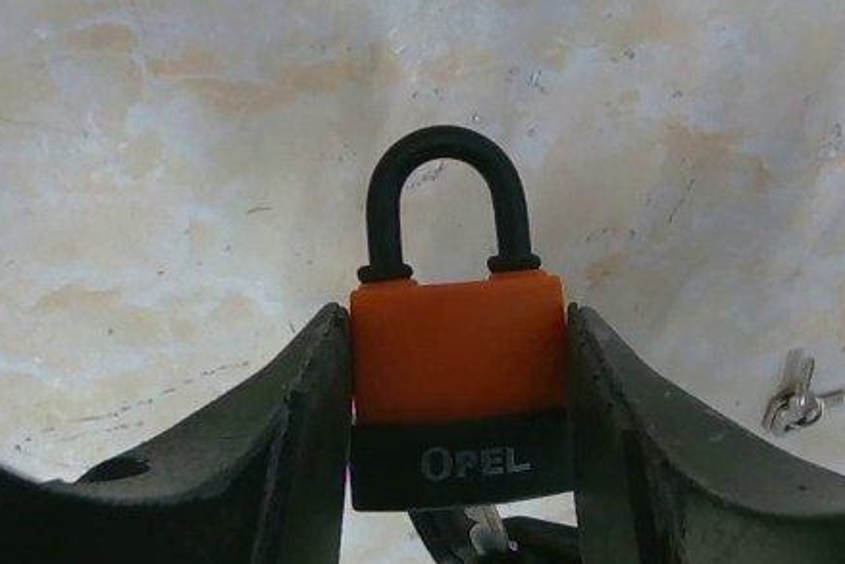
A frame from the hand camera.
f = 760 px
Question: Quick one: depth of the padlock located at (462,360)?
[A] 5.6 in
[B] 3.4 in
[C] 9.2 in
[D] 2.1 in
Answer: A

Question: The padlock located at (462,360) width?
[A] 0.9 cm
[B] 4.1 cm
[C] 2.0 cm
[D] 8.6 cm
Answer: B

